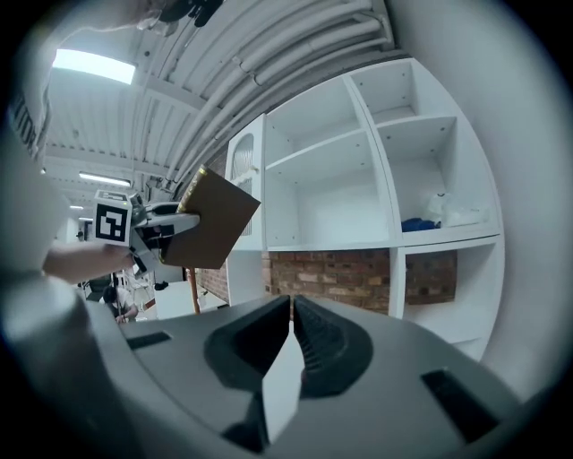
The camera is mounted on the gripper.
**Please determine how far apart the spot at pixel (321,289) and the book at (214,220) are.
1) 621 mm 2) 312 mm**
1)

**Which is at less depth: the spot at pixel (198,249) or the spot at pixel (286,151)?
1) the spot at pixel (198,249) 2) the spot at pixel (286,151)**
1)

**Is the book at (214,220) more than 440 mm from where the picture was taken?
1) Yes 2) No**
2)

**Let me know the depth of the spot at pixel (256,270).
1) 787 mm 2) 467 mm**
1)

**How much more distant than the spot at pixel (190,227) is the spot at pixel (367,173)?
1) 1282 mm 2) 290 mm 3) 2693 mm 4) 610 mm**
2)

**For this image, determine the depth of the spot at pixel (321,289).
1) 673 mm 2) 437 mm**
1)

